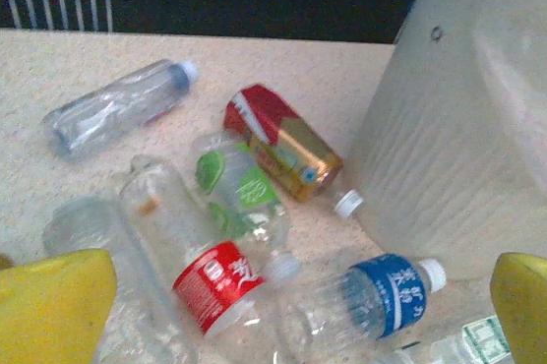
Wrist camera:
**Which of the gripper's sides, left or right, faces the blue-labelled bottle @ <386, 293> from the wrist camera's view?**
Right.

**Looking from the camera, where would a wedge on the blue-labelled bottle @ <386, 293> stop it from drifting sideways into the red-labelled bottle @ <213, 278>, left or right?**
Left.

